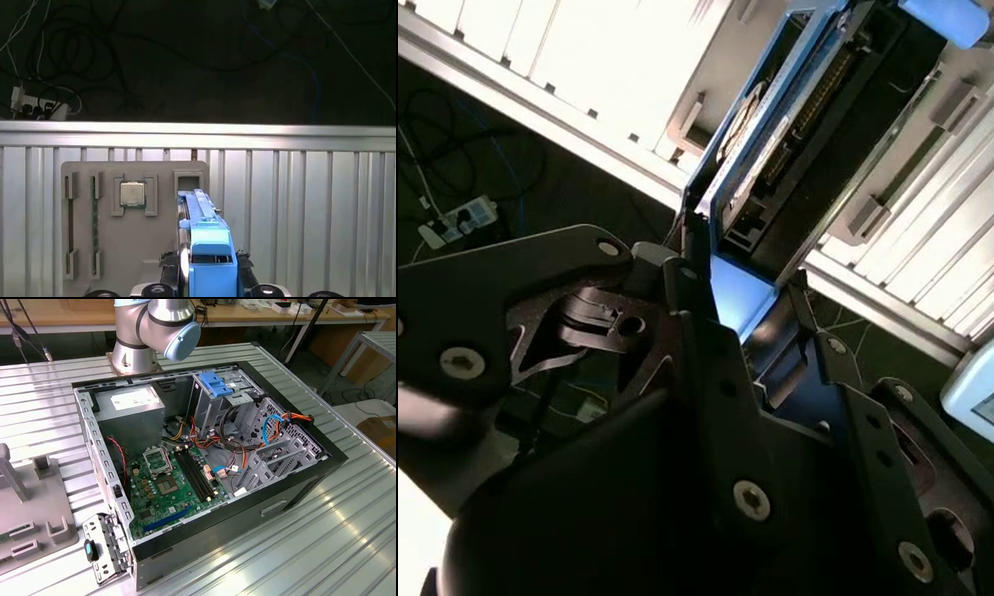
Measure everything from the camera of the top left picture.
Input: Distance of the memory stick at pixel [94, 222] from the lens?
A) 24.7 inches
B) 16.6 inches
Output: B) 16.6 inches
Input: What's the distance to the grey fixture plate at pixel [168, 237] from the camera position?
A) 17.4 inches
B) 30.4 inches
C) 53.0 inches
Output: A) 17.4 inches
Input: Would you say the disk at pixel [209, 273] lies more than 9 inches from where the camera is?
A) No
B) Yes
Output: A) No
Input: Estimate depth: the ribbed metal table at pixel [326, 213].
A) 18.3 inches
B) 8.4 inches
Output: A) 18.3 inches
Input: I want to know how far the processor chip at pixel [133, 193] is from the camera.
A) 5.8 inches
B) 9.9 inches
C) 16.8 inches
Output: C) 16.8 inches
